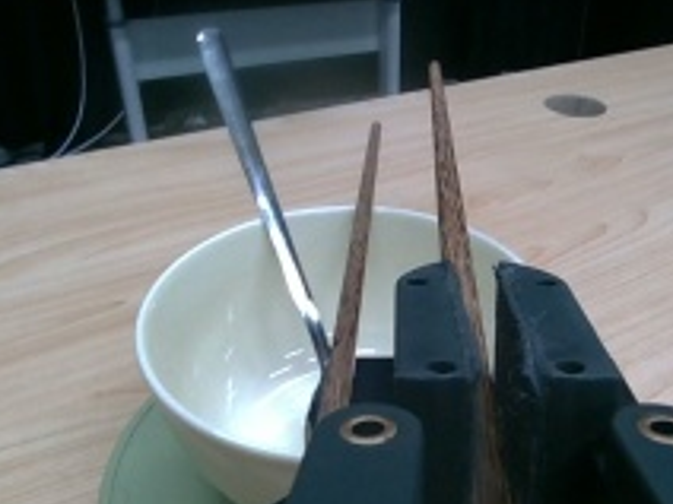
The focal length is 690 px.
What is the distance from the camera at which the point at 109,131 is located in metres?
1.881

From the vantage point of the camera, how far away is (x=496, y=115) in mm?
520

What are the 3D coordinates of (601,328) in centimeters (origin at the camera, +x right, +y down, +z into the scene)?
(12.0, 3.4, 30.0)

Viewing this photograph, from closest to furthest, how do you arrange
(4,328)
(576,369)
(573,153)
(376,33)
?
1. (576,369)
2. (4,328)
3. (573,153)
4. (376,33)

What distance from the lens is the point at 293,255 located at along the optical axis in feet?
0.801

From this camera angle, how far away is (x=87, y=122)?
185.7cm

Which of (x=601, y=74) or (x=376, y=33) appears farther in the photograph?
(x=376, y=33)

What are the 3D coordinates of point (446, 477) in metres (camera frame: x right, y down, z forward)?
(0.013, 0.027, 0.079)

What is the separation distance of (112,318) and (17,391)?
52mm

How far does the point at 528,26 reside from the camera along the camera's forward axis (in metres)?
2.143

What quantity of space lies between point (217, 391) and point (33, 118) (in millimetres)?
1766

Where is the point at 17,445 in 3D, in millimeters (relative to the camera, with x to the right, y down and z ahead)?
(-113, 70, 256)

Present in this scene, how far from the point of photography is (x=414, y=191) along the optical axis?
418 mm

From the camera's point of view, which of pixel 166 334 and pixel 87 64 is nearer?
pixel 166 334

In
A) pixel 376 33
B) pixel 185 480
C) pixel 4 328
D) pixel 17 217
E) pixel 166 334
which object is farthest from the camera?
pixel 376 33

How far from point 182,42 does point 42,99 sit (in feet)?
1.230

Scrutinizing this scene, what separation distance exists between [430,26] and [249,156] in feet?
6.561

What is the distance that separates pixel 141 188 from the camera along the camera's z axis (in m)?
0.424

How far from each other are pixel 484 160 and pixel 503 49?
6.143 ft

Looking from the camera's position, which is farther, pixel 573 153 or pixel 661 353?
pixel 573 153

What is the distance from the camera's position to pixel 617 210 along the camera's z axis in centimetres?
39.3

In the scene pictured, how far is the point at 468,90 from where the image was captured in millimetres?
568
